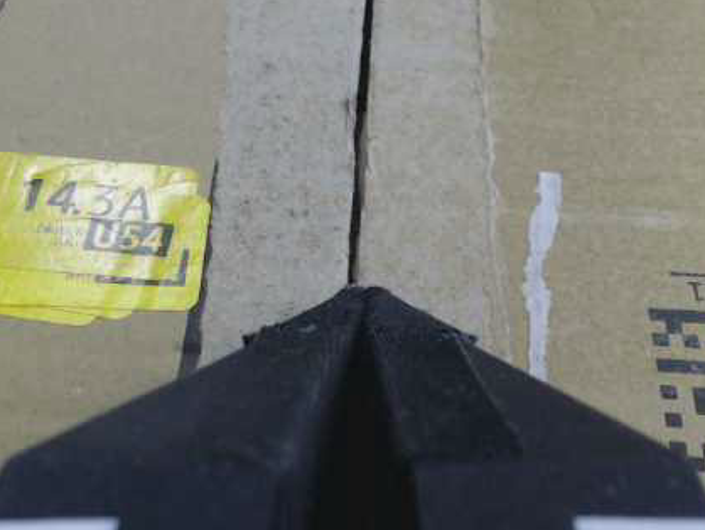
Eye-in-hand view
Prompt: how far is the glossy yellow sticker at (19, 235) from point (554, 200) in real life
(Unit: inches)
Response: 3.7 in

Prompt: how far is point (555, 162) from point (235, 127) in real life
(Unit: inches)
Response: 2.3 in

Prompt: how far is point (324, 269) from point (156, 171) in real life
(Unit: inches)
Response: 1.4 in

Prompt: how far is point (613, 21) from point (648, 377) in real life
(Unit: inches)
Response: 3.0 in

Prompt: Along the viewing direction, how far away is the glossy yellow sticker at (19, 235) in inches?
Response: 7.2 in

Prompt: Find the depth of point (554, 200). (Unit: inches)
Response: 7.5 in

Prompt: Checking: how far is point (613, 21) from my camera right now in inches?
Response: 8.4 in

